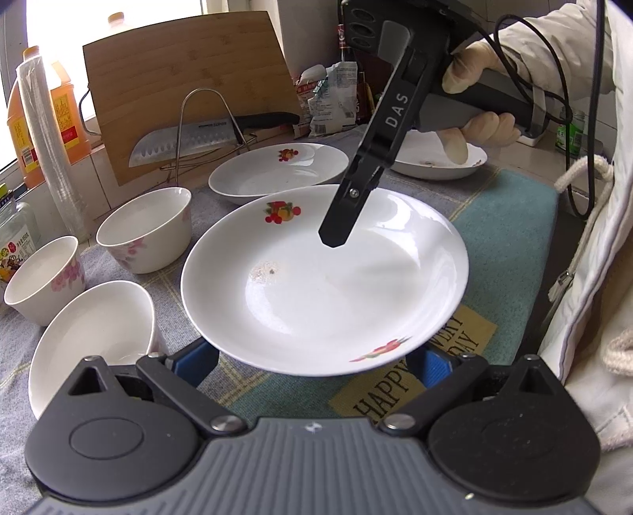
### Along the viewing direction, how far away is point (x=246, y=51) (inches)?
16.2 inches

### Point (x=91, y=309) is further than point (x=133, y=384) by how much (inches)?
3.1 inches

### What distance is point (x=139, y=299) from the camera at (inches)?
6.3 inches

